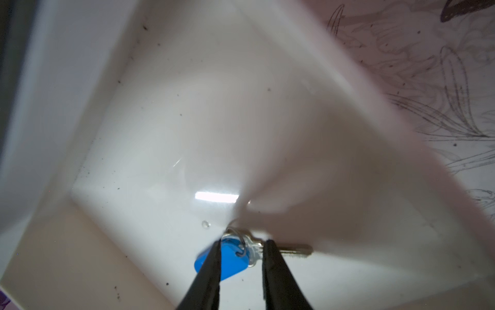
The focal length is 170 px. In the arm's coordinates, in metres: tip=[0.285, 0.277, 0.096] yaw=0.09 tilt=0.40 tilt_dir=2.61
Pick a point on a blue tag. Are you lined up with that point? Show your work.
Blue tag: at (230, 258)
Where the gripper would land: (250, 238)
Error right in the image ≈ -0.011 m
Error up in the image ≈ -0.014 m
Image right, in the arm's axes = (cos(yaw), sin(yaw)) = (cos(0.09), sin(0.09)) = (0.996, 0.090)
Image up, in the arm's axes = (-sin(yaw), cos(yaw)) = (-0.090, 0.996)
Move = error right * image right + error up * image up = -0.011 * (0.996, 0.090) + (-0.014) * (-0.090, 0.996) = (-0.010, -0.015) m
Goal = tip + move = (0.285, 0.277) + (-0.010, -0.015) = (0.275, 0.262) m
Length of the move = sqrt((-0.010)^2 + (-0.015)^2) = 0.018 m
Lined up (within 0.02 m)? 0.018 < 0.02, so yes
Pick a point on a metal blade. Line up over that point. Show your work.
Metal blade: at (295, 250)
Where the gripper would land: (250, 238)
Error right in the image ≈ 0.026 m
Error up in the image ≈ -0.003 m
Image right, in the arm's axes = (cos(yaw), sin(yaw)) = (cos(0.09), sin(0.09)) = (0.996, 0.090)
Image up, in the arm's axes = (-sin(yaw), cos(yaw)) = (-0.090, 0.996)
Move = error right * image right + error up * image up = 0.026 * (0.996, 0.090) + (-0.003) * (-0.090, 0.996) = (0.026, -0.001) m
Goal = tip + move = (0.285, 0.277) + (0.026, -0.001) = (0.311, 0.276) m
Length of the move = sqrt(0.026^2 + (-0.001)^2) = 0.026 m
Lined up to begin with (within 0.02 m)? 0.026 >= 0.02, so no
